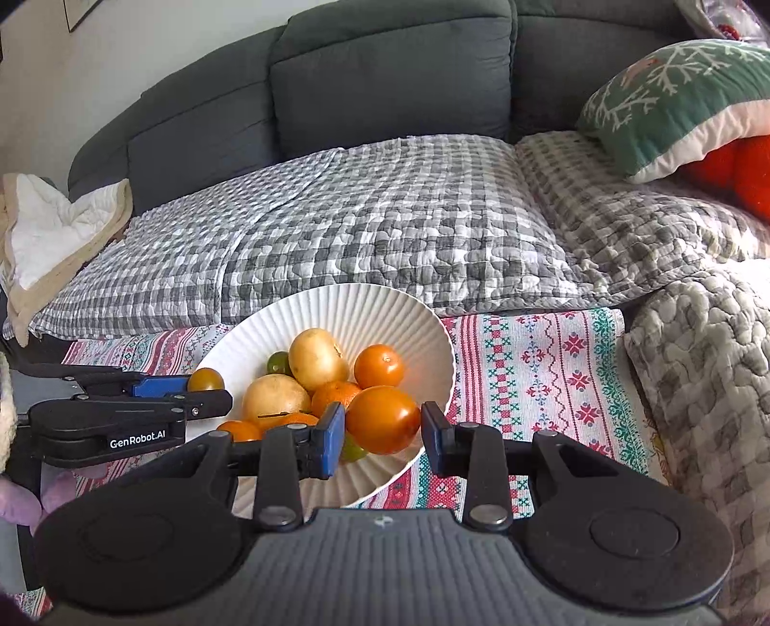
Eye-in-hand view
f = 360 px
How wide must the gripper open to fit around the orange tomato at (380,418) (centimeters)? Around 2.9 centimeters.
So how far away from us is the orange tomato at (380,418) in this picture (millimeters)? Around 135 millimeters.
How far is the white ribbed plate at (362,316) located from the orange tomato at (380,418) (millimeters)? Around 163 millimeters.
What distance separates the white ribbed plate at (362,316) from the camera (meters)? Around 0.291 meters.
